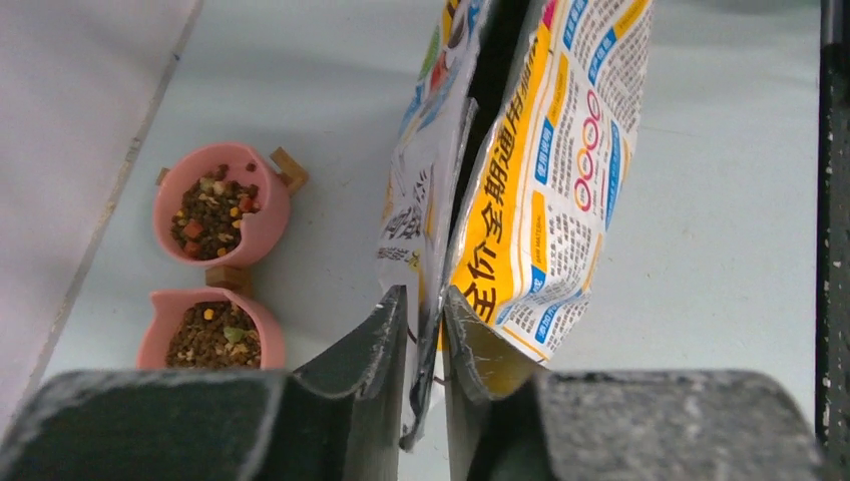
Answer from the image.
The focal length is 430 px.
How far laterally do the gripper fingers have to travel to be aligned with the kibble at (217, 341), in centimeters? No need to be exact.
left: 19 cm
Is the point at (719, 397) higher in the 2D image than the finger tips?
no
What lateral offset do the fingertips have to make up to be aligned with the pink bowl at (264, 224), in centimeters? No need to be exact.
left: 15 cm
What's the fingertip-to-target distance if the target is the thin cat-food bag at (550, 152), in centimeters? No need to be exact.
around 11 cm
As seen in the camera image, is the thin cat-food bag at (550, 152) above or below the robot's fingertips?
above
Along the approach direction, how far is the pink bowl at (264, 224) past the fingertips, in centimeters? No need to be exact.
around 19 cm
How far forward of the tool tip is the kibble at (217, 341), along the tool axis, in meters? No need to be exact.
around 0.10 m
